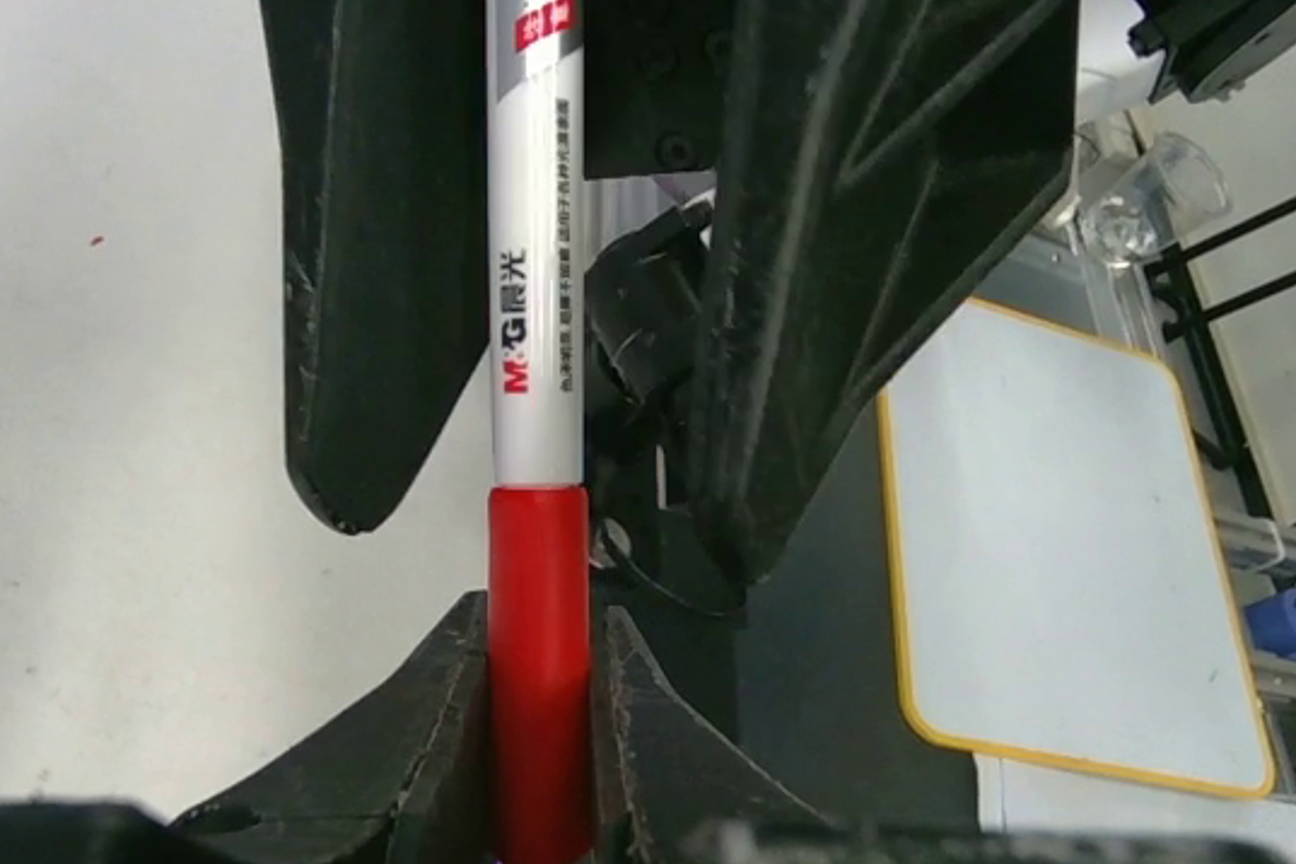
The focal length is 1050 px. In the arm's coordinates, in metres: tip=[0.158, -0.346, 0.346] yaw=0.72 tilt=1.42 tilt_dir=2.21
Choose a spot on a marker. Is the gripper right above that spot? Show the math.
Marker: at (549, 348)
Going straight down, the gripper lands at: (547, 623)
Gap right in the image ~ -0.020 m
Gap up in the image ~ 0.011 m
Image right, in the arm's axes = (cos(yaw), sin(yaw)) = (cos(0.72), sin(0.72)) = (0.752, 0.659)
Image up, in the arm's axes = (-sin(yaw), cos(yaw)) = (-0.659, 0.752)
Move = gap right * image right + gap up * image up = -0.020 * (0.752, 0.659) + 0.011 * (-0.659, 0.752) = (-0.022, -0.005) m
New position = tip + move = (0.158, -0.346) + (-0.022, -0.005) = (0.136, -0.351) m
Length of the move = sqrt((-0.022)**2 + (-0.005)**2) = 0.023 m
Lined up (within 0.02 m)? 0.023 >= 0.02, so no
